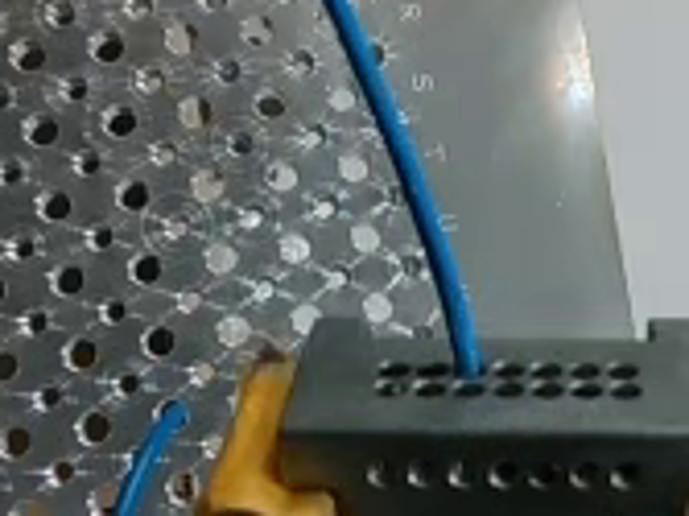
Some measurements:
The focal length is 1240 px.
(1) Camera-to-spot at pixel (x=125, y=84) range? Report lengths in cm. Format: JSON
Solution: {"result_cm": 36.0}
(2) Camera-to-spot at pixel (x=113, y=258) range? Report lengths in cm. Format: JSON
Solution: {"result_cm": 35.2}
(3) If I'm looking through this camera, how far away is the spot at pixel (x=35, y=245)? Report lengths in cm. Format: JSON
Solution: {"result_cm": 35.3}
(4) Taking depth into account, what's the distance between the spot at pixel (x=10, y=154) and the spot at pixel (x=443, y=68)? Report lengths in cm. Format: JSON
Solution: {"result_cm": 12.3}
